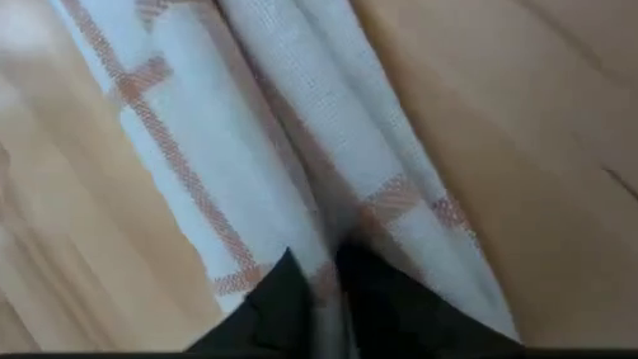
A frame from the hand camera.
The segment joining the towel @ <258, 118> and the point at <83, 31> has a length of 6.9 centimeters.
From the lens, the towel @ <258, 118> is about 10.1 centimeters away.
From the camera's viewpoint, the closer of the point at <366, 176> and the point at <83, 31> is the point at <366, 176>.
